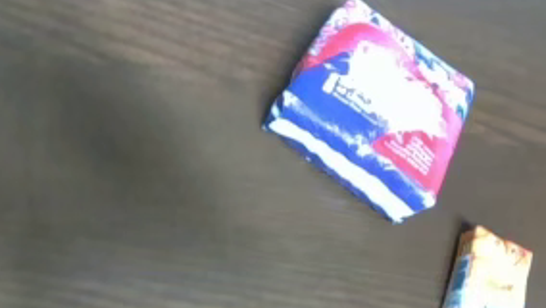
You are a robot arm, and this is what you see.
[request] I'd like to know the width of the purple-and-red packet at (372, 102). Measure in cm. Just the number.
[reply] 13.7
